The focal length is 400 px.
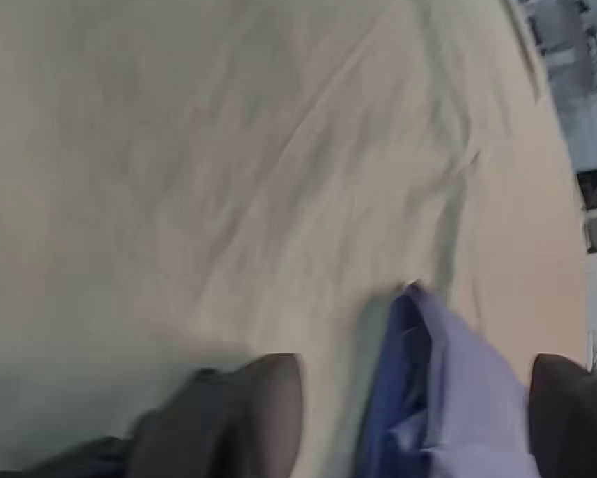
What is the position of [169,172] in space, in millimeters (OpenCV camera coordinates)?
(-36, -17, 105)

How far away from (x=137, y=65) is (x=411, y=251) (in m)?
0.150

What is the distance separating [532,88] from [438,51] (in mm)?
520

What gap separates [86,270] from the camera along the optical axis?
0.280 feet

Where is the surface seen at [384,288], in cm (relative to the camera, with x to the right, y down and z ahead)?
(3.8, 2.3, 17.3)

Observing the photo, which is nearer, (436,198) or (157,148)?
(157,148)

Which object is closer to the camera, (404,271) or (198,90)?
(198,90)

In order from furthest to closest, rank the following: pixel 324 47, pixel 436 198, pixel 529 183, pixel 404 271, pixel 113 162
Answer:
pixel 529 183, pixel 436 198, pixel 404 271, pixel 324 47, pixel 113 162

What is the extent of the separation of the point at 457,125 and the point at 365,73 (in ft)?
0.404

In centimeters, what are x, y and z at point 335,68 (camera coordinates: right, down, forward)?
(1.4, -7.5, 16.4)

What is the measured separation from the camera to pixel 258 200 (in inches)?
4.98

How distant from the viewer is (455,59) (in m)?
0.288

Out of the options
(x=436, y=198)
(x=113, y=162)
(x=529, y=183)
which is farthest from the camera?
(x=529, y=183)

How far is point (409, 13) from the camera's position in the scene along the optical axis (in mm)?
232

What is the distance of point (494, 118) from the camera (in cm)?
35.5

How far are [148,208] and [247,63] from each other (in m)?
0.062

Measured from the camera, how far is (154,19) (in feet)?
0.334

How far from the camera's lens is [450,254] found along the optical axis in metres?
0.229

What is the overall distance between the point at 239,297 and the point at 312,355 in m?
0.036

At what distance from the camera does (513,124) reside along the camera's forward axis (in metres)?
0.426

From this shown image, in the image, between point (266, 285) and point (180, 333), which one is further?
point (266, 285)

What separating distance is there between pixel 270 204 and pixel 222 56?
5.1cm

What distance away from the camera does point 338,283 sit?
15.1cm
